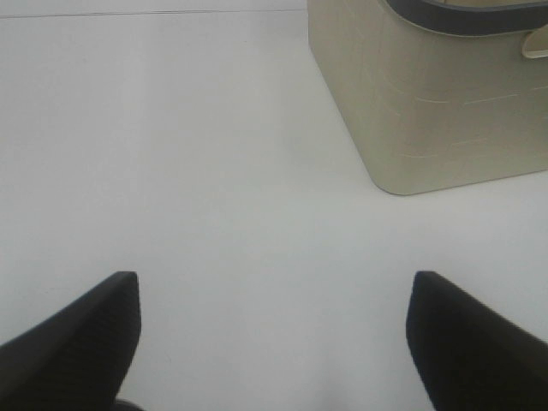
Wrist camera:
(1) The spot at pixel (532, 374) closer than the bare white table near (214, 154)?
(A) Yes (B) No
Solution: (A)
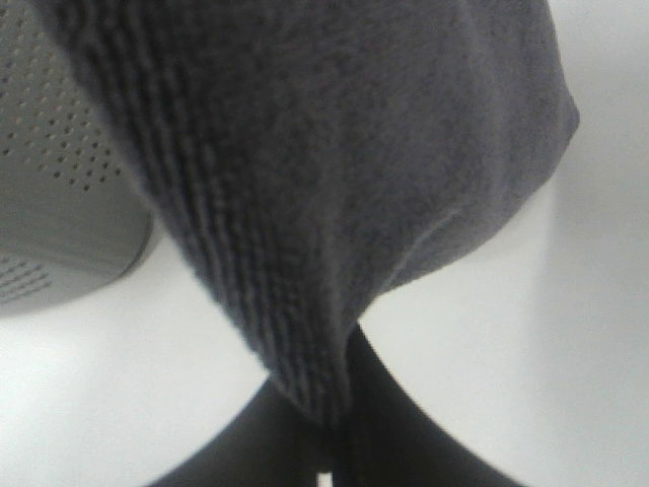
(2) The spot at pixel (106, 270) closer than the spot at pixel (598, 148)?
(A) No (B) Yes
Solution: (A)
